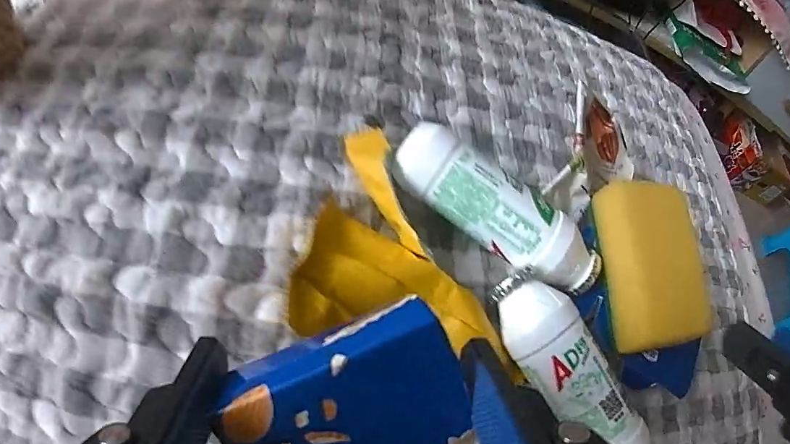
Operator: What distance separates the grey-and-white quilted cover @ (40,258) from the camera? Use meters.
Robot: about 0.166 meters
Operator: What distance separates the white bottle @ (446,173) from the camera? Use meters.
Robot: about 0.194 meters
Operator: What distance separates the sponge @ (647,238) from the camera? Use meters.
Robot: about 0.180 meters
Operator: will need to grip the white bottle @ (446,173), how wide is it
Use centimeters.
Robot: about 3.2 centimeters
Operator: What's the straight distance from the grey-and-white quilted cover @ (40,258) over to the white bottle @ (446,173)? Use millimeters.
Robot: about 187 millimeters
